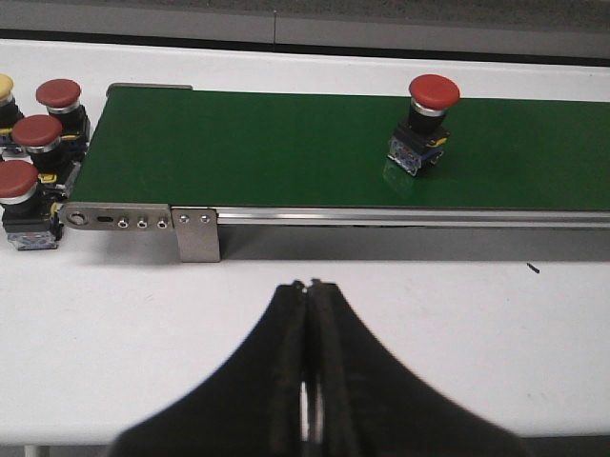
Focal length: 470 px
The camera sees point (490, 184) at a depth of 39.2 cm.
Point (106, 355) lies at roughly 34.3 cm from the camera.
Measured in 3D, the distance from point (179, 201) to point (76, 252) is 11.7 cm.
From the lens, point (76, 252) is about 39.9 cm away.
Point (534, 316) appears at a camera distance of 39.0 cm.
The distance separating point (70, 340) and point (490, 184) is roughly 35.1 cm.
The z-distance from the camera to point (179, 201) is 35.4 cm.
In camera coordinates, point (215, 295) has a depth of 38.2 cm.
